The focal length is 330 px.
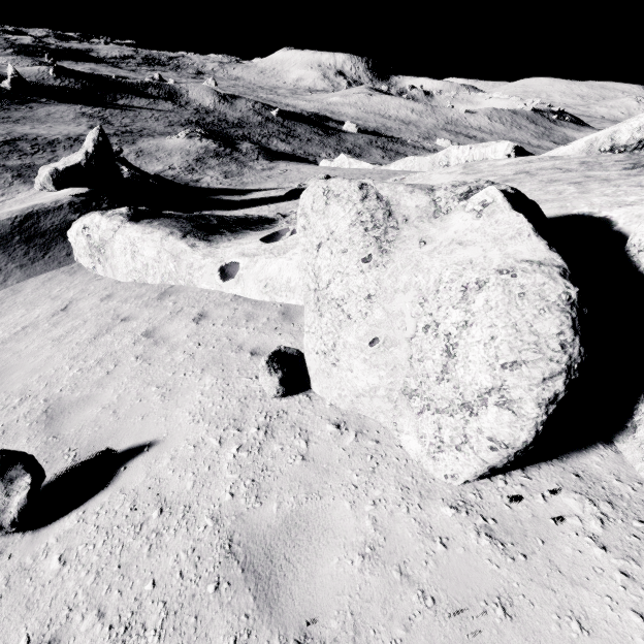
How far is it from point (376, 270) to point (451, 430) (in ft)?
5.06

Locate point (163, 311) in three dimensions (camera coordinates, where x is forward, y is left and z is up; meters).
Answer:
(7.78, 3.75, 0.26)

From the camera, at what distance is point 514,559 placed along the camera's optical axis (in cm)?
227

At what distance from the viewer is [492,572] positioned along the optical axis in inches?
87.8

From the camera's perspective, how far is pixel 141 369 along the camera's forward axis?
5.68 m

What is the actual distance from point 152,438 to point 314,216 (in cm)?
333

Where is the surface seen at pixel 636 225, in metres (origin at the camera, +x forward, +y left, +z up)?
(3.59, -3.40, 1.05)

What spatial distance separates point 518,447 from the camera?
238 cm

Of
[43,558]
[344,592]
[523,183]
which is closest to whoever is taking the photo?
[344,592]

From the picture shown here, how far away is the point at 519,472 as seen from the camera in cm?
278

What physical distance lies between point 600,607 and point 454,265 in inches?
93.3

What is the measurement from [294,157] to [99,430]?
212ft

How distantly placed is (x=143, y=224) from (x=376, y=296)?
10.3 metres

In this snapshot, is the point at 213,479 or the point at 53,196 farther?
the point at 53,196

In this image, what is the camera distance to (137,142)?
4705 centimetres

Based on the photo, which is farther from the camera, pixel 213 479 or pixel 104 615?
pixel 213 479

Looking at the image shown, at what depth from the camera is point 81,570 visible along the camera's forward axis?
2835 millimetres

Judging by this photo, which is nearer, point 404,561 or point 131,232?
point 404,561

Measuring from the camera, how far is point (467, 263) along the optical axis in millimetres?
2709

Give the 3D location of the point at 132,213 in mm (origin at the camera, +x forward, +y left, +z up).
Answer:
(11203, 6457, 3718)

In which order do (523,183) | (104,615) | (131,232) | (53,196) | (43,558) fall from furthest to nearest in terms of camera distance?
(53,196) → (131,232) → (523,183) → (43,558) → (104,615)

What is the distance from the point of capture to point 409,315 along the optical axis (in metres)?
2.98

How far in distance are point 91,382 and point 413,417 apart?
543 centimetres
